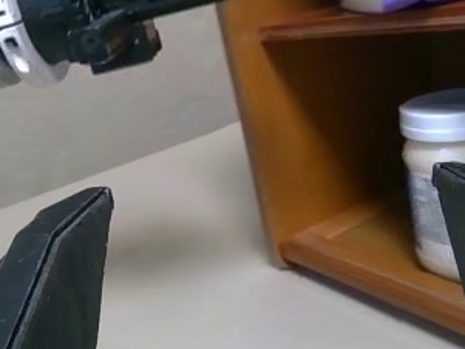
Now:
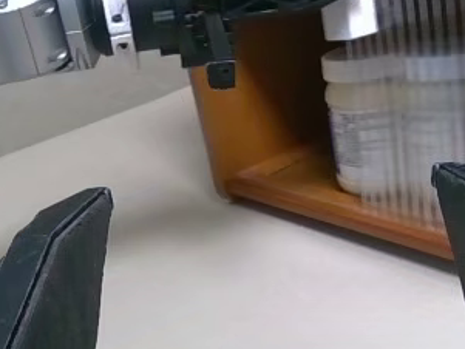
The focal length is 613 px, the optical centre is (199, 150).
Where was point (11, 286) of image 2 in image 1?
on the gripper
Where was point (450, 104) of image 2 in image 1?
out of view
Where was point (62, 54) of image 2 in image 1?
moved
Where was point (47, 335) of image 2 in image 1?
on the gripper
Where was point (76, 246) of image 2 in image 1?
on the gripper
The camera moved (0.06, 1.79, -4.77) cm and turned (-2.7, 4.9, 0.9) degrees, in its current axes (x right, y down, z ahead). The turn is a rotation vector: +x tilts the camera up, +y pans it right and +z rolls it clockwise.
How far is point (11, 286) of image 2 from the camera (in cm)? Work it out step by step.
Match in image 1: it moves with the camera, so can't triangulate
Depth: about 7.6 cm
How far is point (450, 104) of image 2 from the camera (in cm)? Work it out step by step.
Match in image 1: out of view, so can't triangulate
Depth: about 28.4 cm
